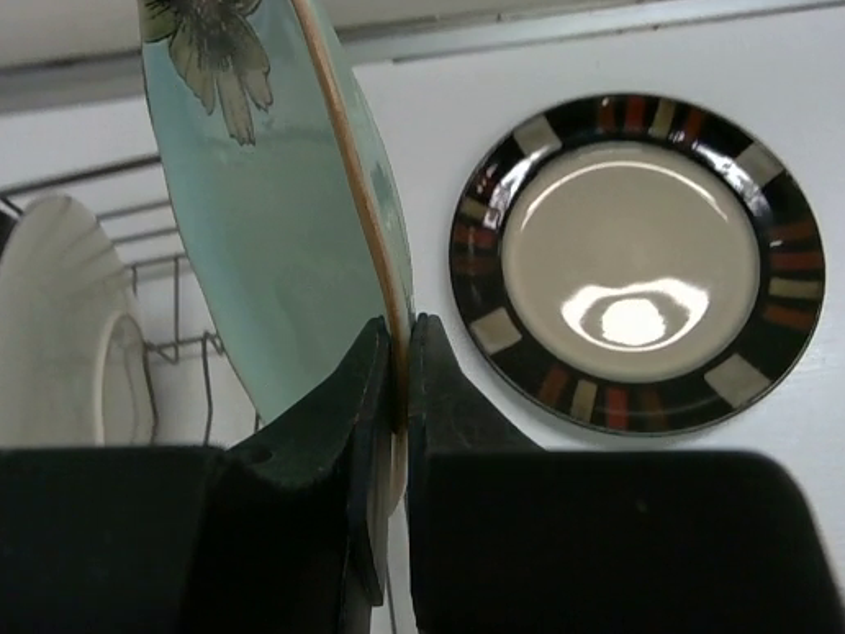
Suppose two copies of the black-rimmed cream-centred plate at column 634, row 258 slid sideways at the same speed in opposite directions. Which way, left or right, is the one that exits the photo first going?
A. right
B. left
A
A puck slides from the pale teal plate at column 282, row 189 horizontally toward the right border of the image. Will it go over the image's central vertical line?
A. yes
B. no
A
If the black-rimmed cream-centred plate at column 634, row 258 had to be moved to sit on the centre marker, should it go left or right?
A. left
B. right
A
